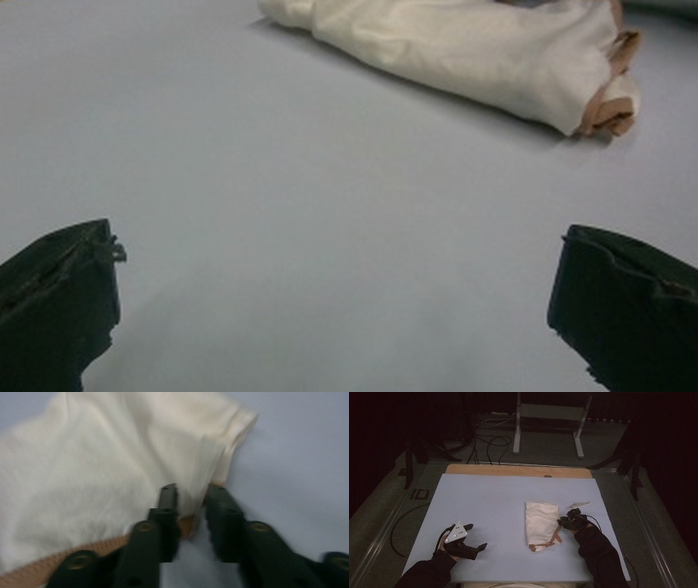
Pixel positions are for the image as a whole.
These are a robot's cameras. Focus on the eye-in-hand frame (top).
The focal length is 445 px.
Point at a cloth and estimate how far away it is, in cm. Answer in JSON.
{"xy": [472, 48], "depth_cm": 25.0}
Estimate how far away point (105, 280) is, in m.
0.082
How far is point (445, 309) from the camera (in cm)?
15.8
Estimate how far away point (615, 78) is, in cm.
22.4
